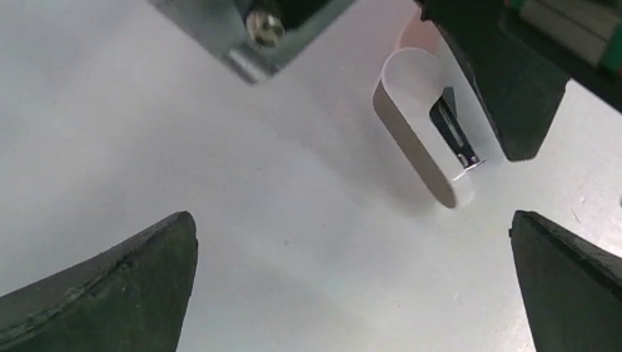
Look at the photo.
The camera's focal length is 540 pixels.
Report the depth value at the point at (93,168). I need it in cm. 22.6 cm
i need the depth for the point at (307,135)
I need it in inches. 9.1 in
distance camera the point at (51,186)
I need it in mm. 224 mm
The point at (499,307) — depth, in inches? 8.6 in
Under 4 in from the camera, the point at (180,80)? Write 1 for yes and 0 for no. 0
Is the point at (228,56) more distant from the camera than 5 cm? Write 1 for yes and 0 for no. 1
